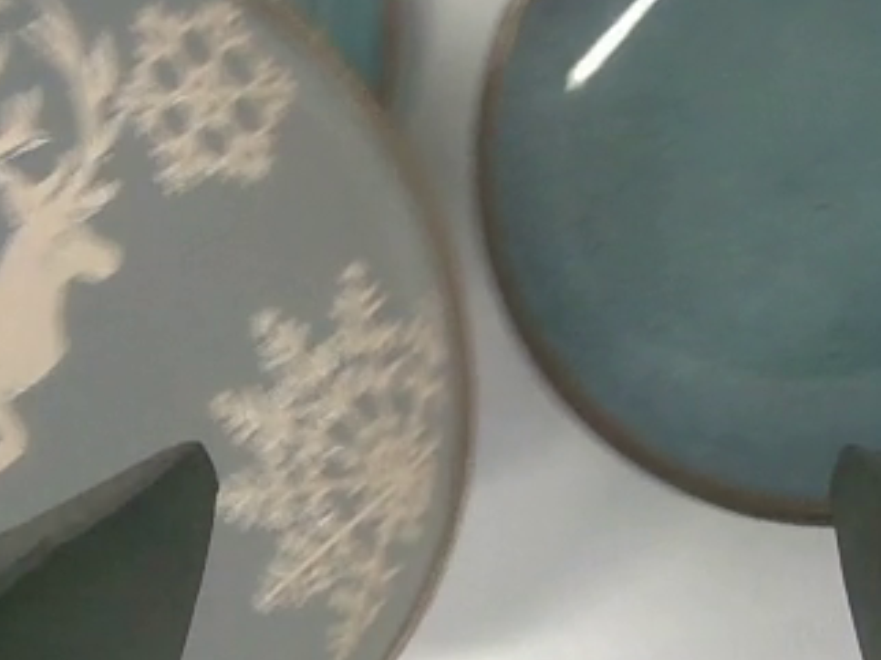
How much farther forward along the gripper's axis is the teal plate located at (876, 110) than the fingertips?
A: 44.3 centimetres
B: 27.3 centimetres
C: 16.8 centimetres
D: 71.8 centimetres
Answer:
C
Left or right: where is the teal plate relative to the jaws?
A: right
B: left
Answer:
A
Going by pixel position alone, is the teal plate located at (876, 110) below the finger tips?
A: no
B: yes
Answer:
A
